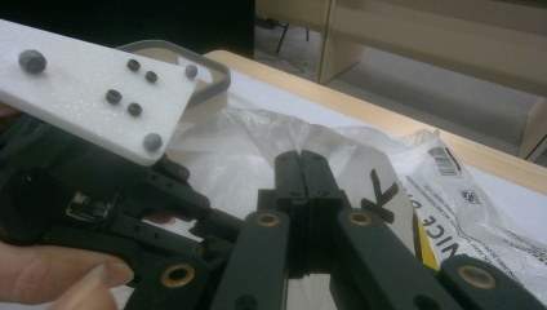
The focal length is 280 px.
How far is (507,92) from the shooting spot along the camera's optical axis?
201.3 cm

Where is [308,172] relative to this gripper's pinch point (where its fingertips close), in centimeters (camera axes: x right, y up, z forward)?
(0.6, -0.1, 0.4)

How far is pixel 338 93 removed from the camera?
1.805 ft

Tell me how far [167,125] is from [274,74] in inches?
21.40

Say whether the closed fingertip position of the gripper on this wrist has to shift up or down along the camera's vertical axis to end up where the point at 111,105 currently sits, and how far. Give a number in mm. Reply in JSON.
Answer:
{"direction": "up", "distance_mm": 20}

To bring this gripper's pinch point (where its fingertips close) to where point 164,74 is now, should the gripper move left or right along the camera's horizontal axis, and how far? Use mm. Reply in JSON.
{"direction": "left", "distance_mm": 46}

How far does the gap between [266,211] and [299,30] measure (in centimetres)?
292.0

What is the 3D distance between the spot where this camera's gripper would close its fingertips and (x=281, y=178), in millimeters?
6

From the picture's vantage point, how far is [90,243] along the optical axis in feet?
0.31

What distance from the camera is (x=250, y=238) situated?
79mm

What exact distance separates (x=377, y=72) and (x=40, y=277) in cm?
234.7

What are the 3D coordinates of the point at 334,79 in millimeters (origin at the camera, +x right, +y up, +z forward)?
(452, 556, 2060)

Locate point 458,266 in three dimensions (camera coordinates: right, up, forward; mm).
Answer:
(46, -28, 69)

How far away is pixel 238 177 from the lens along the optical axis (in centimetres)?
34.5

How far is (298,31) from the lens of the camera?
8.879ft

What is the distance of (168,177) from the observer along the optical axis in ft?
0.56

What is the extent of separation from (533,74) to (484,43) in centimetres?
24.5

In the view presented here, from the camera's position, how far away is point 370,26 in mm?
1574

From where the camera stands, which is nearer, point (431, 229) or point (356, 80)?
point (431, 229)

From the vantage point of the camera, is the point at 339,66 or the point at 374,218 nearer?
the point at 374,218

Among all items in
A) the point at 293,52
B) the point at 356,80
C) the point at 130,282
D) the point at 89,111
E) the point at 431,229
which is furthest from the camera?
the point at 293,52

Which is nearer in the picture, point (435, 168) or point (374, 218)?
point (374, 218)

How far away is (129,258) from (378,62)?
8.239ft

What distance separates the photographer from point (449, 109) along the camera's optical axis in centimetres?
182.3

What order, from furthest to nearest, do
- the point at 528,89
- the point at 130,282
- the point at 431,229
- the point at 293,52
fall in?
the point at 293,52 > the point at 528,89 > the point at 431,229 > the point at 130,282

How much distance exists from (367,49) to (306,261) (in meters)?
2.67

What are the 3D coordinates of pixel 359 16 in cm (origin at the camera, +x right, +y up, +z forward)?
(48.8, 78.7, 158.1)
